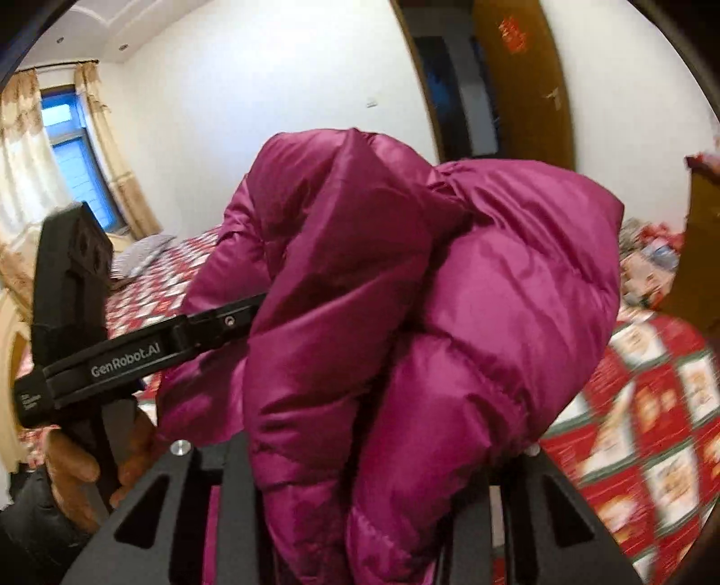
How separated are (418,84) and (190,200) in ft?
7.171

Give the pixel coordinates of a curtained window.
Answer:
(68, 149)

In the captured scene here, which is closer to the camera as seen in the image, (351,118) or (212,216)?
(351,118)

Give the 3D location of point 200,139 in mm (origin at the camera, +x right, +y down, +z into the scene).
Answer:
(-1267, -1407, 1734)

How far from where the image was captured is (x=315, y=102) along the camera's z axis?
171.9 cm

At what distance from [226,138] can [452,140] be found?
114.20 inches

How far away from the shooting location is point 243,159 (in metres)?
1.912

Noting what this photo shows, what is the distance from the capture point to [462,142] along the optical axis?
3140 mm

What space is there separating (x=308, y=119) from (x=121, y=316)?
6.224 feet

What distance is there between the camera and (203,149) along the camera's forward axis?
179.3cm

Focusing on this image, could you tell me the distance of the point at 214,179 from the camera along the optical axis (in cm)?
196.6

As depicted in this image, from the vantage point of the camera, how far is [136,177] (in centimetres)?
156.5

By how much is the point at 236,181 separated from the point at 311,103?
90.3cm

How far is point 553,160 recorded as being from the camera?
4.890ft

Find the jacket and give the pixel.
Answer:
[428, 293]

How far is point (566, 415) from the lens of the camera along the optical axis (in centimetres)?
18.4

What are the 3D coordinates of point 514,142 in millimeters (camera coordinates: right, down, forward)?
(1515, -1536, 1895)

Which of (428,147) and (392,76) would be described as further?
(428,147)
